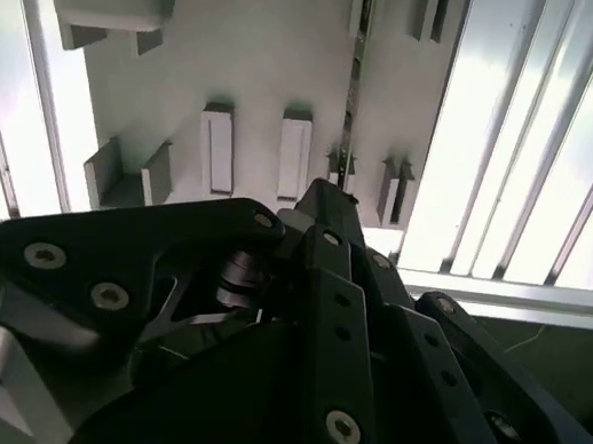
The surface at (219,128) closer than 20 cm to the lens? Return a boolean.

False

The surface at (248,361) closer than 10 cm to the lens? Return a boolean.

True

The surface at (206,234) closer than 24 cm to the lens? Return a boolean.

True

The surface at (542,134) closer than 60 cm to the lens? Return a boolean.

True

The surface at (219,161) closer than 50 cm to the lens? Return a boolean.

True

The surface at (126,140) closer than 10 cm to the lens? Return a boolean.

False

